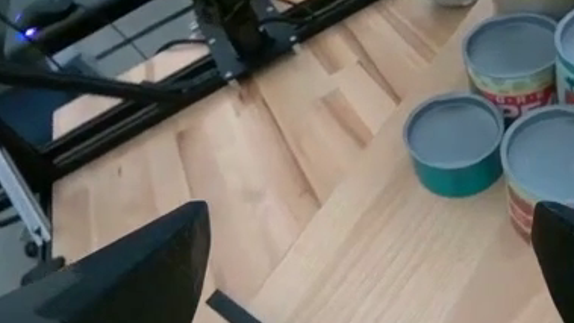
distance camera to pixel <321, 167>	57.3 cm
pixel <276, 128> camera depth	64.6 cm
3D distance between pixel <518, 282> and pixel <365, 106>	36.6 cm
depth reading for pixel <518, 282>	26.8 cm
